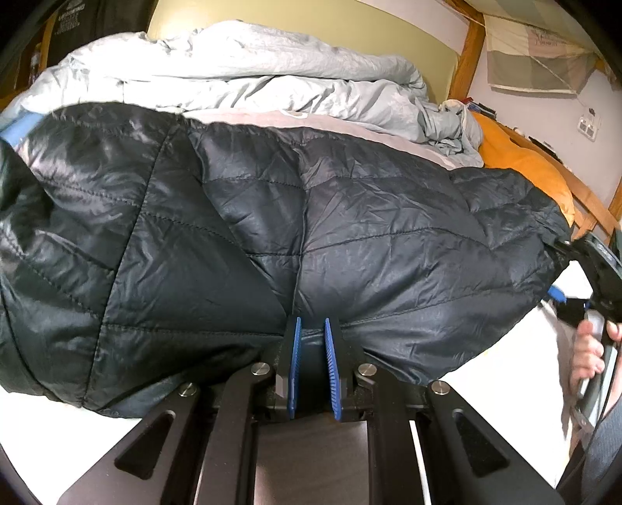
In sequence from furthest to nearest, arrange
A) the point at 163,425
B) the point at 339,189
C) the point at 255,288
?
the point at 339,189, the point at 255,288, the point at 163,425

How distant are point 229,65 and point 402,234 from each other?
1.861 ft

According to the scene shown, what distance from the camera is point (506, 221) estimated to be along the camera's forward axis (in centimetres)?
16.5

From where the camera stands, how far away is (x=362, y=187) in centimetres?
15.4

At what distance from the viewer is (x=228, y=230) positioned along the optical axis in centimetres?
11.7

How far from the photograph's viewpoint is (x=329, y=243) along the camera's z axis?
0.440 ft

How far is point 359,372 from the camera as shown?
0.074 metres

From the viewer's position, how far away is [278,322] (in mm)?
110

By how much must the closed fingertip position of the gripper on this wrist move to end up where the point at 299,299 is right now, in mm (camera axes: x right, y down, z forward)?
(-6, -15, -3)

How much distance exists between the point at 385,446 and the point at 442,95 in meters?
1.512

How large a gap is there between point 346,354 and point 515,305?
146 millimetres

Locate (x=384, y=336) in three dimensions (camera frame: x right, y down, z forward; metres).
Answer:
(0.039, 0.039, 0.119)

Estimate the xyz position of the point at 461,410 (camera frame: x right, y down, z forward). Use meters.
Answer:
(0.044, 0.044, 0.050)

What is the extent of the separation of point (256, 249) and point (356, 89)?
0.645 m

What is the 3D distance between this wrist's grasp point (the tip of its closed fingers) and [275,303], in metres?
0.028

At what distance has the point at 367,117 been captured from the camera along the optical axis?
569 mm

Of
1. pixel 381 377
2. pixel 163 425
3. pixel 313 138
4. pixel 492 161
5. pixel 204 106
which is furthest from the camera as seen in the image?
pixel 492 161

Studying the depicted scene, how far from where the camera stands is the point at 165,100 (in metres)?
0.388

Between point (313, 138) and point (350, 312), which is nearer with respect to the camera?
point (350, 312)

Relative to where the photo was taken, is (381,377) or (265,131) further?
(265,131)

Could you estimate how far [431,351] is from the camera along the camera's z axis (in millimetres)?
117

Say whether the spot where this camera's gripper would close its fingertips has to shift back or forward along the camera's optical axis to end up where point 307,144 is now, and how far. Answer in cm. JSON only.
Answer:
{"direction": "forward", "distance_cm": 3.6}

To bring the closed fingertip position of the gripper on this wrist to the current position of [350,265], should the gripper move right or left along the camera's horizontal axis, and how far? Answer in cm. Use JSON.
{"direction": "right", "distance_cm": 2.1}

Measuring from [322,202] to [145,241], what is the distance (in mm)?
103

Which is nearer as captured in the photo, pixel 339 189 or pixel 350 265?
pixel 350 265

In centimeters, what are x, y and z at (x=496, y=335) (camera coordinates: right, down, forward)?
(13.6, 5.4, 13.1)
